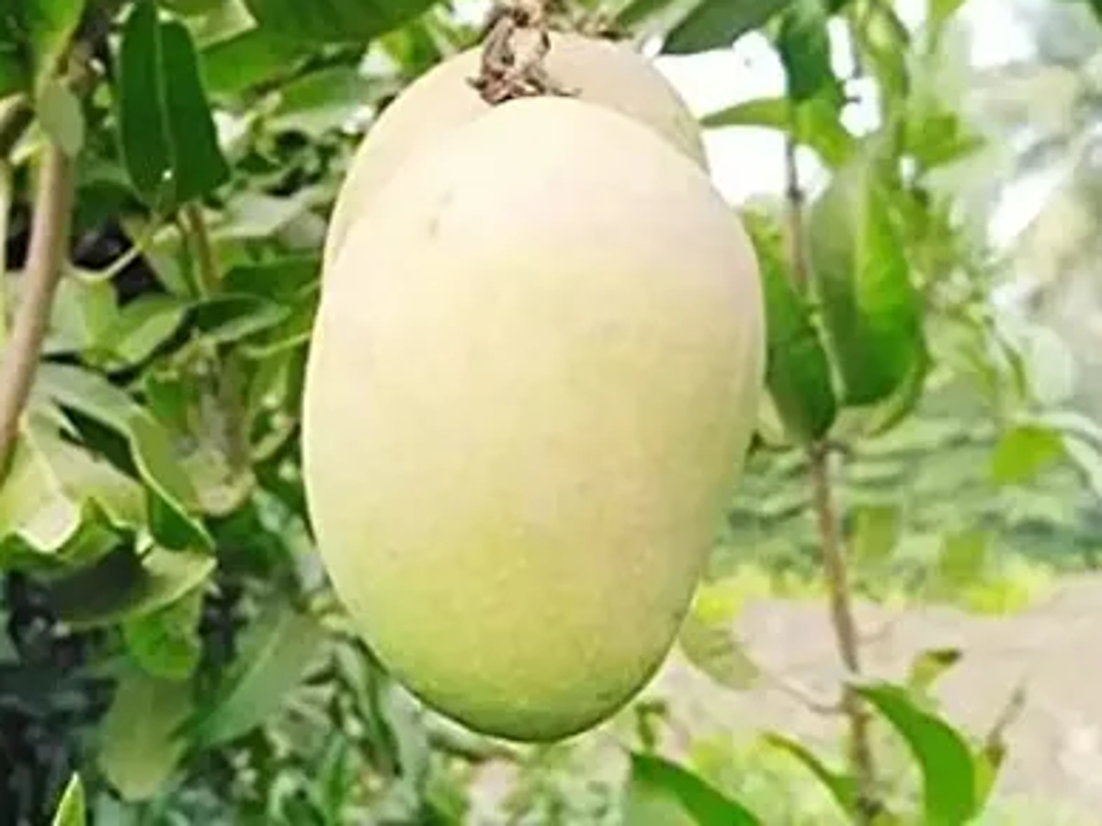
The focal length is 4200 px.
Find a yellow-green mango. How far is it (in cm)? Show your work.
Pixel: (532, 410)
Opposite edges: (487, 733), (572, 103)
Apparent size = sqrt((572 - 487)^2 + (733 - 103)^2) = 636 px
True size ≈ 11.8 cm
Distance from the camera = focal length * true size / apparent size = 4200 * 11.8 / 636 = 77.9 cm
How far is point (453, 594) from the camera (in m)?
0.771
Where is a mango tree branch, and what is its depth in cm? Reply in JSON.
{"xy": [55, 217], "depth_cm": 104.1}
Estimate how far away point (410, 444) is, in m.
0.770
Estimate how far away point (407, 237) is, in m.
0.785
